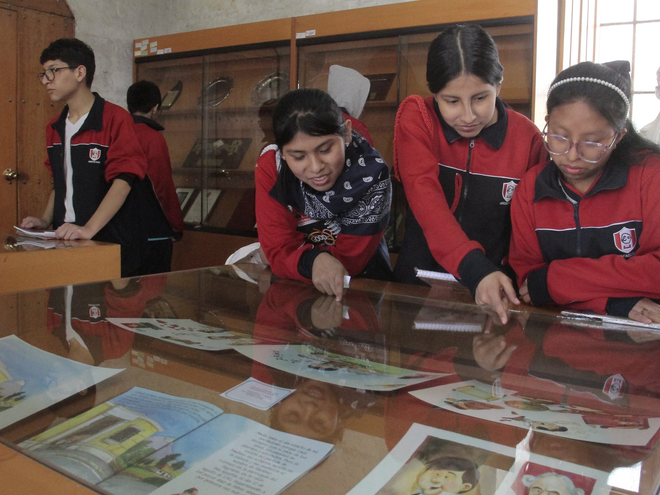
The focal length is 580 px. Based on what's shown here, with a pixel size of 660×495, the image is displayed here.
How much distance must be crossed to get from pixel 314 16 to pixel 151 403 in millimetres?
3273

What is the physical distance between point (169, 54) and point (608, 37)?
3.02m

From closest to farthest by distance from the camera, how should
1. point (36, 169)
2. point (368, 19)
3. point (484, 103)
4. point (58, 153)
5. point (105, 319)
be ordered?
point (105, 319) → point (484, 103) → point (58, 153) → point (368, 19) → point (36, 169)

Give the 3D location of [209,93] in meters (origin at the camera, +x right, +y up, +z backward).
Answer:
(-0.88, 1.13, -4.31)

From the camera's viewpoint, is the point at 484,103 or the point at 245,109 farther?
the point at 245,109

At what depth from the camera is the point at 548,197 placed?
1367mm

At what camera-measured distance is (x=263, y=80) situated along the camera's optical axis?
4033mm

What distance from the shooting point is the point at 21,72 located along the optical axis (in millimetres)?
3781

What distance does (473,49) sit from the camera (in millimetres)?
1371

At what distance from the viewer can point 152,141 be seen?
3.09m

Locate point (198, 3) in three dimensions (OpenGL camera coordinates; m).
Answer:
(-1.06, 1.98, -4.75)

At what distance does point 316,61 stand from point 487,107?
244cm

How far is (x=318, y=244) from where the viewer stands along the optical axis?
5.50 feet

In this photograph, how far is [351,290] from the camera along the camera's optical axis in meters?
1.38

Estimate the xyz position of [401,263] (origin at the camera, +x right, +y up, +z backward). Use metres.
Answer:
(0.22, -0.05, -1.74)

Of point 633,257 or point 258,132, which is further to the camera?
point 258,132

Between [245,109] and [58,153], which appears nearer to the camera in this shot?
[58,153]

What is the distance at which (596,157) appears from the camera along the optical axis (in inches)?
48.2

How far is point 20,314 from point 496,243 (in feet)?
3.80

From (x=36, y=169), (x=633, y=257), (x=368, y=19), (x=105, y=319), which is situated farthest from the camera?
(x=36, y=169)

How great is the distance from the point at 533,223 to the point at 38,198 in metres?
3.51

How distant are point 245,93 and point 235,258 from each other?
2.60 m

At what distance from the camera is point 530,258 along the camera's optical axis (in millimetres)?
1408
